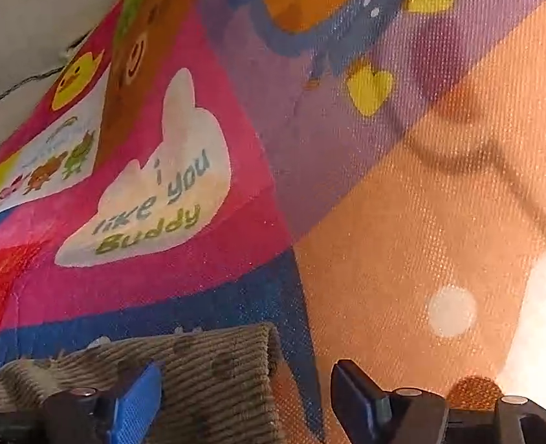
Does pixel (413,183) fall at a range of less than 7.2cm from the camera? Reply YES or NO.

NO.

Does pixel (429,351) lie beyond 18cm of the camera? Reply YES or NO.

NO.

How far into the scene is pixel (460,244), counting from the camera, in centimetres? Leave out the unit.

13.7

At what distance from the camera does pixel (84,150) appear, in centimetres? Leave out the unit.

46.4

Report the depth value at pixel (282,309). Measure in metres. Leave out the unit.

0.190

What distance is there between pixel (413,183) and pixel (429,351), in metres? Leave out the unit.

0.054

